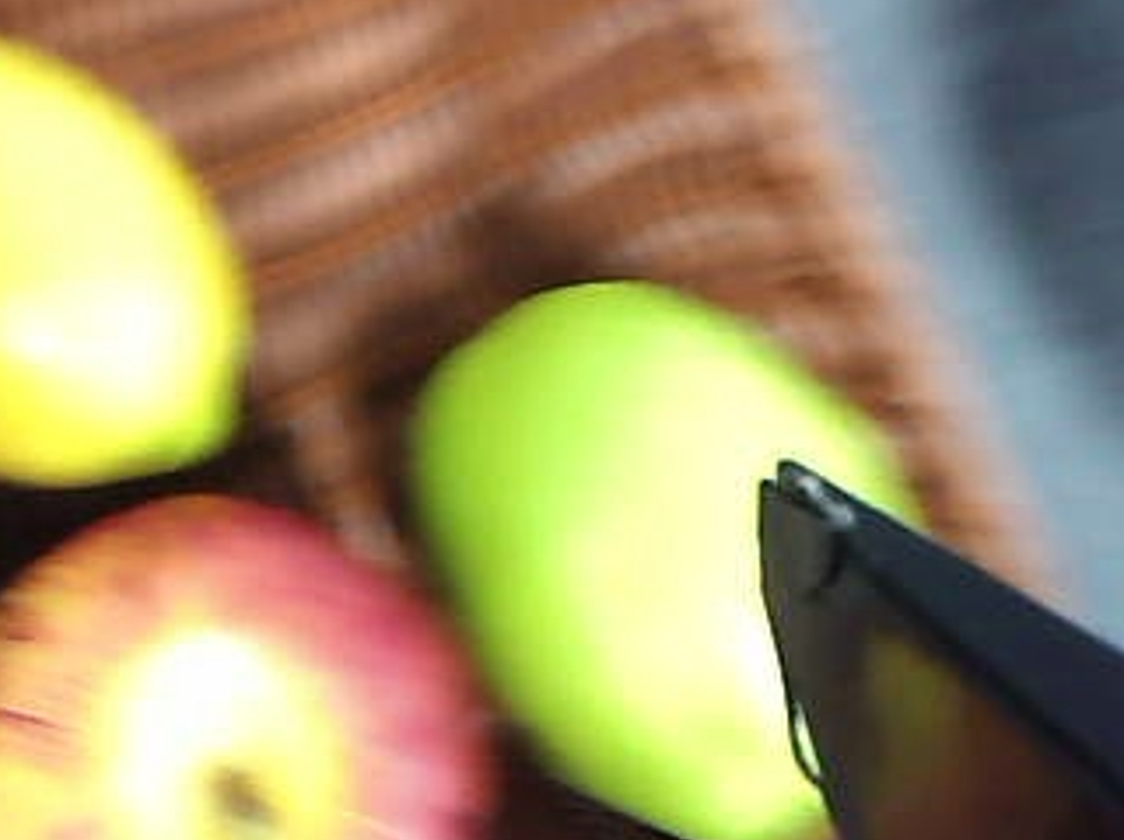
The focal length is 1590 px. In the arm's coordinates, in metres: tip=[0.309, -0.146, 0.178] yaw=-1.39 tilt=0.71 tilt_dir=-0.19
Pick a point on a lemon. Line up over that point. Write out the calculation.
Lemon: at (5, 257)
Where the gripper would land: (163, 625)
Gap right in the picture ~ -0.022 m
Gap up in the picture ~ 0.052 m
Picture right, in the arm's axes = (cos(yaw), sin(yaw)) = (cos(-1.39), sin(-1.39)) = (0.180, -0.984)
Picture up, in the arm's axes = (-sin(yaw), cos(yaw)) = (0.984, 0.180)
Move = gap right * picture right + gap up * picture up = -0.022 * (0.180, -0.984) + 0.052 * (0.984, 0.180) = (0.047, 0.031) m
Goal = tip + move = (0.309, -0.146) + (0.047, 0.031) = (0.356, -0.115) m
Distance to move = sqrt(0.047**2 + 0.031**2) = 0.056 m
Lined up already (within 0.02 m)? 0.056 >= 0.02, so no
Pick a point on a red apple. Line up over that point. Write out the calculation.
Red apple: at (215, 761)
Where the gripper would land: (163, 625)
Gap right in the picture ~ 0.007 m
Gap up in the picture ~ -0.017 m
Picture right, in the arm's axes = (cos(yaw), sin(yaw)) = (cos(-1.39), sin(-1.39)) = (0.180, -0.984)
Picture up, in the arm's axes = (-sin(yaw), cos(yaw)) = (0.984, 0.180)
Move = gap right * picture right + gap up * picture up = 0.007 * (0.180, -0.984) + (-0.017) * (0.984, 0.180) = (-0.015, -0.010) m
Goal = tip + move = (0.309, -0.146) + (-0.015, -0.010) = (0.294, -0.156) m
Distance to move = sqrt((-0.015)**2 + (-0.010)**2) = 0.018 m
Lined up already (within 0.02 m)? 0.018 < 0.02, so yes
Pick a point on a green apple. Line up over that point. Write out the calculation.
Green apple: at (621, 544)
Where the gripper would land: (163, 625)
Gap right in the picture ~ 0.066 m
Gap up in the picture ~ 0.012 m
Picture right, in the arm's axes = (cos(yaw), sin(yaw)) = (cos(-1.39), sin(-1.39)) = (0.180, -0.984)
Picture up, in the arm's axes = (-sin(yaw), cos(yaw)) = (0.984, 0.180)
Move = gap right * picture right + gap up * picture up = 0.066 * (0.180, -0.984) + 0.012 * (0.984, 0.180) = (0.024, -0.063) m
Goal = tip + move = (0.309, -0.146) + (0.024, -0.063) = (0.333, -0.209) m
Distance to move = sqrt(0.024**2 + (-0.063)**2) = 0.067 m
Lined up already (within 0.02 m)? 0.067 >= 0.02, so no
